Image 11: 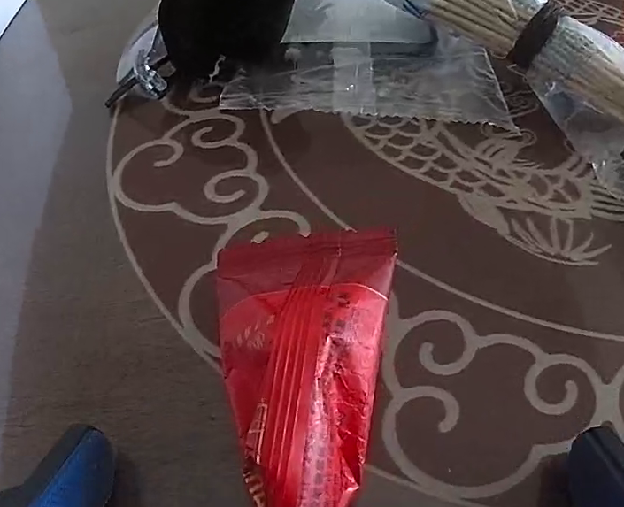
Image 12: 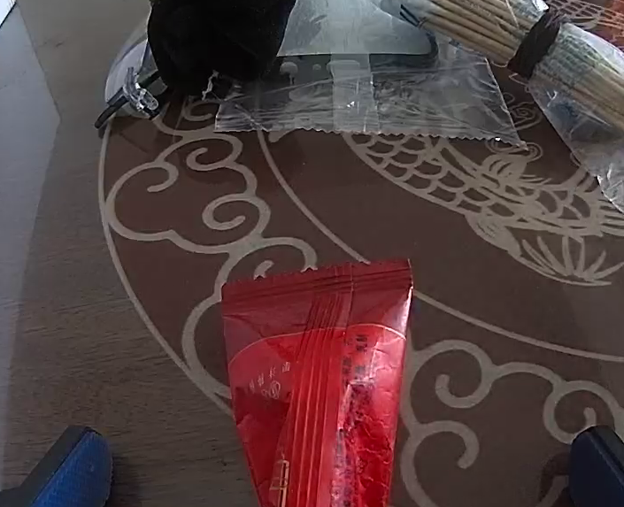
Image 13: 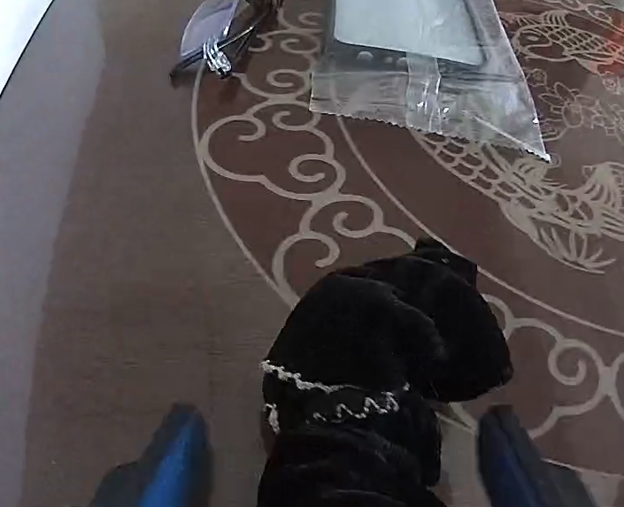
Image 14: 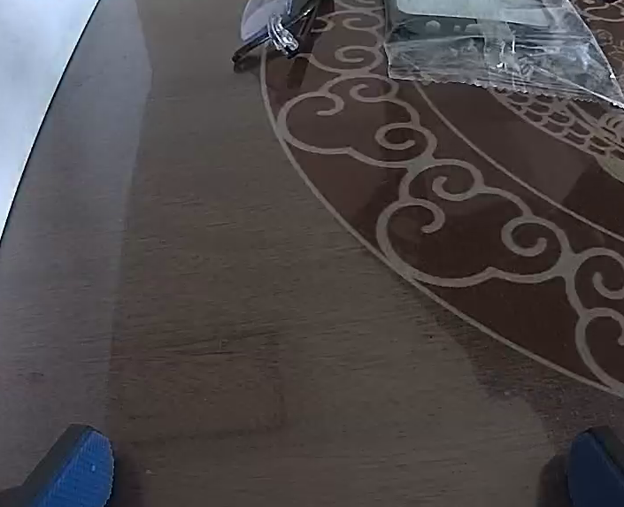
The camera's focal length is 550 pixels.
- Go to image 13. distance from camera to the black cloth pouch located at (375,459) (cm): 10
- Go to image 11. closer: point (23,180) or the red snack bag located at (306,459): red snack bag located at (306,459)
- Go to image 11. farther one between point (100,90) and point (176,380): point (100,90)
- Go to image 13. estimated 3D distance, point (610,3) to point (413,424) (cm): 37
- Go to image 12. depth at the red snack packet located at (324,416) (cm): 9
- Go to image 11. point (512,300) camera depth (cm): 14
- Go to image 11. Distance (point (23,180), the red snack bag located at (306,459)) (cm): 15
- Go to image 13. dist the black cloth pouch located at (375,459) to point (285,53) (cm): 19
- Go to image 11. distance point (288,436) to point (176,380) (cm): 5
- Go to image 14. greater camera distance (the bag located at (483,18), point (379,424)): bag located at (483,18)
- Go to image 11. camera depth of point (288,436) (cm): 9
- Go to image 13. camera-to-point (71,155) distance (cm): 19
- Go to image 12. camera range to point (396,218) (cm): 16
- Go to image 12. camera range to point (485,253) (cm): 15
